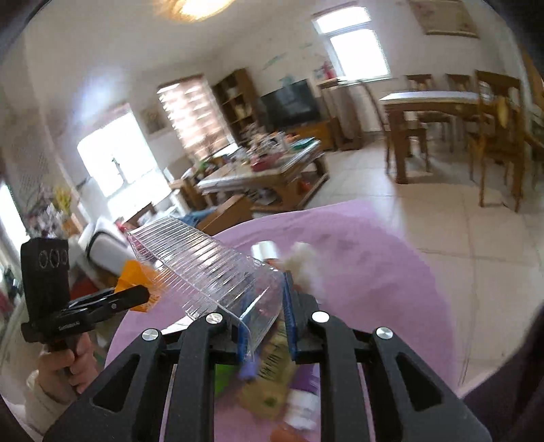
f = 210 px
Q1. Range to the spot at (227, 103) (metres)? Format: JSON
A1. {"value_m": 3.64}

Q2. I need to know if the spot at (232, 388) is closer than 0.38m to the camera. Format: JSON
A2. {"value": true}

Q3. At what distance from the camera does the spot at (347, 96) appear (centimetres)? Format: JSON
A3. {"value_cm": 236}

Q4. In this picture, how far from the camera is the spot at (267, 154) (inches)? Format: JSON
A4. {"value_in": 81}

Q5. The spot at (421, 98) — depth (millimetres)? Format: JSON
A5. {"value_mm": 1038}

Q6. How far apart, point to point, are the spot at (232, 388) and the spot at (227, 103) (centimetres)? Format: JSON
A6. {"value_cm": 445}

